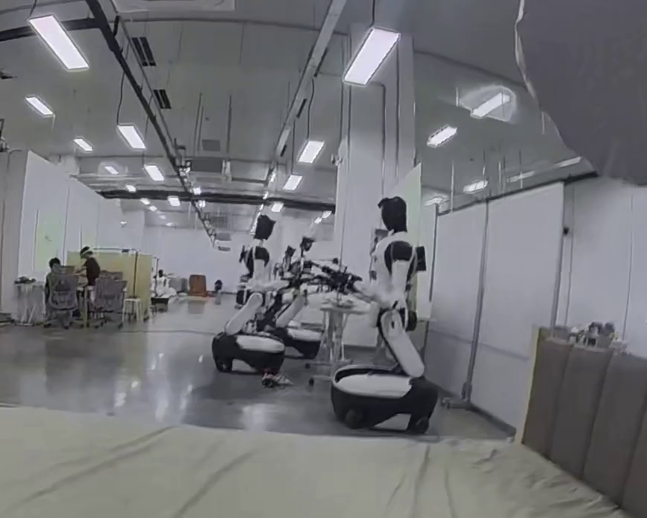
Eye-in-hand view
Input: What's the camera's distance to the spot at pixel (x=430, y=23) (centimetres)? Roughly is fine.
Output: 632 centimetres
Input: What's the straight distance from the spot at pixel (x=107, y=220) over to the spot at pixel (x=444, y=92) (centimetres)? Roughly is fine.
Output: 698 centimetres
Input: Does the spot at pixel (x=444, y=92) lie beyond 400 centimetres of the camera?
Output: yes
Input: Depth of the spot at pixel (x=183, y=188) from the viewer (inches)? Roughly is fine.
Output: 326 inches
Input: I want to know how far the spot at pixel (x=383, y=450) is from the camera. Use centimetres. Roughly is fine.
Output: 107 centimetres
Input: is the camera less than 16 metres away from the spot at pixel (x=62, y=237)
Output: yes
